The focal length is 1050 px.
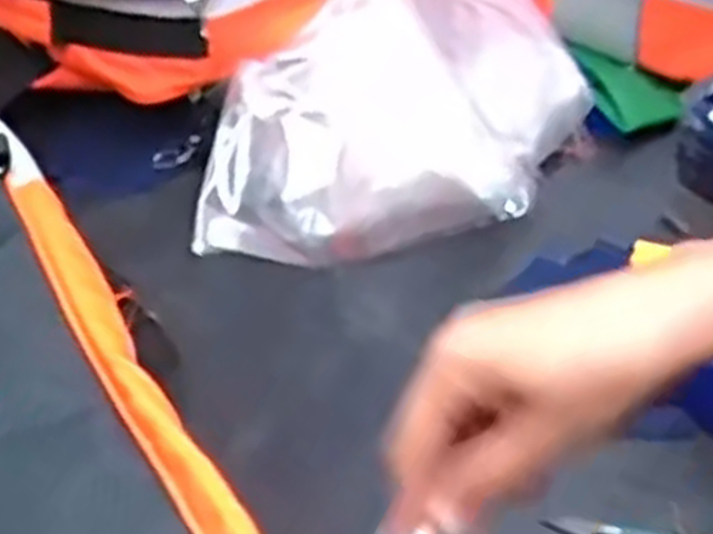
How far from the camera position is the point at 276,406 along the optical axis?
70.8cm

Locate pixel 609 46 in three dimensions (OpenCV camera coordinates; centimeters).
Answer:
(22.0, -19.3, 91.6)

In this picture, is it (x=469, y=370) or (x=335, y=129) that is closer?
(x=469, y=370)

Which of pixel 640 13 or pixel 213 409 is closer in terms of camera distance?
pixel 213 409

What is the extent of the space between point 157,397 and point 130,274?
372mm

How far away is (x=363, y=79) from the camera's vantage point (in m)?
0.84

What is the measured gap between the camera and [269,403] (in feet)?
2.33

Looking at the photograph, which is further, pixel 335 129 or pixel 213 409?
pixel 335 129

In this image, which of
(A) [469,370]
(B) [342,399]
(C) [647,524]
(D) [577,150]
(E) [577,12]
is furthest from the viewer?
(E) [577,12]

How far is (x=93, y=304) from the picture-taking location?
51.4 centimetres

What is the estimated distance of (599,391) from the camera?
13.67 inches

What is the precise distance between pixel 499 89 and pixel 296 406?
279 millimetres

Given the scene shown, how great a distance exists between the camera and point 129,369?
47.6 centimetres

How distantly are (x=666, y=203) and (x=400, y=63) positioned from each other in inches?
8.75

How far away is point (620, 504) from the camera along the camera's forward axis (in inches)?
24.40

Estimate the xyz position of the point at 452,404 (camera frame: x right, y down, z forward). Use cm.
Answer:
(3.2, 4.7, 35.8)

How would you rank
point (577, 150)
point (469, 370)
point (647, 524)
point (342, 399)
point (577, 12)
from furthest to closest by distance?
point (577, 12), point (577, 150), point (342, 399), point (647, 524), point (469, 370)

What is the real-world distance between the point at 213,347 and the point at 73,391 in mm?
286

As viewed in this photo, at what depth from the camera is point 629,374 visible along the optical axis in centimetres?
34.5

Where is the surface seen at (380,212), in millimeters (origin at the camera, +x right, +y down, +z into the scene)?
(19, -44, 828)

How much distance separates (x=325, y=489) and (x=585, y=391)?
338mm

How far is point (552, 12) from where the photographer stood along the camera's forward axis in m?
0.94

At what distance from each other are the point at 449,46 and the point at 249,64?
0.670 feet
